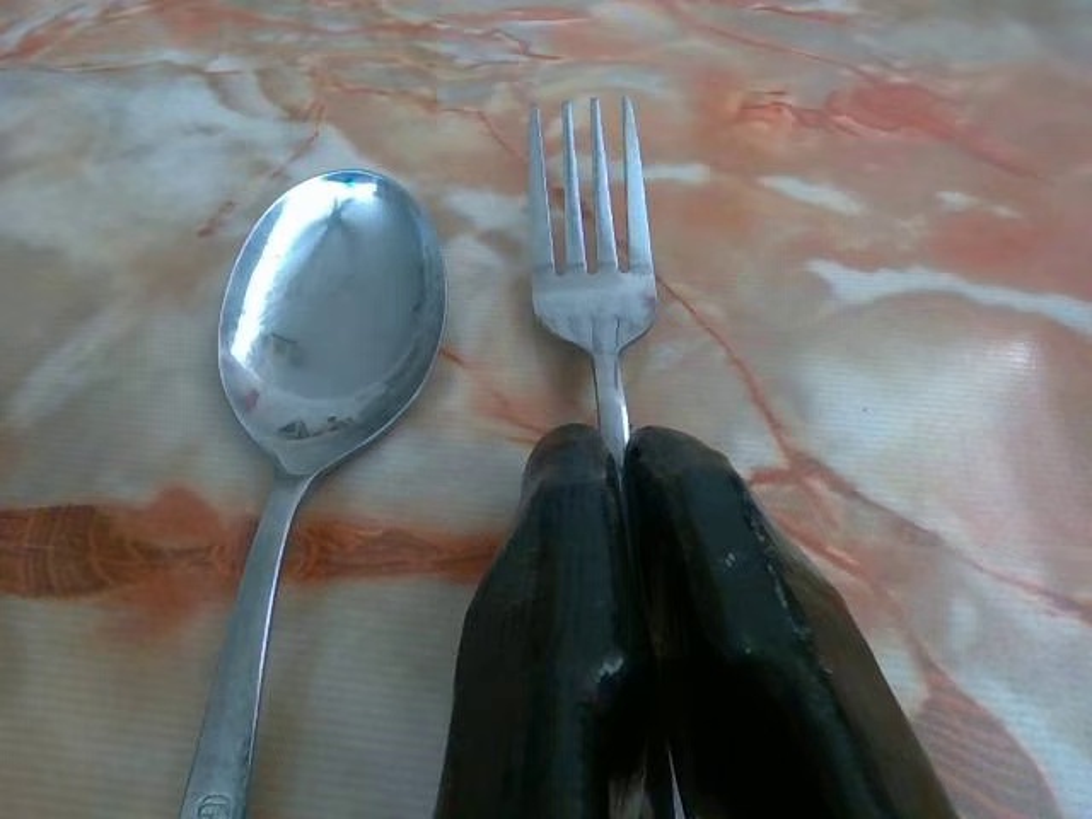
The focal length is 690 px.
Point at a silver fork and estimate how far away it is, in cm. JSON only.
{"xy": [601, 311], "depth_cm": 13.6}
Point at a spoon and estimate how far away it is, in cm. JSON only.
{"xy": [335, 299], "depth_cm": 12.4}
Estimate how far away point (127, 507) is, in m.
0.117
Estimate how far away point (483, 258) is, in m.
0.150
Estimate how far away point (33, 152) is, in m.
0.180
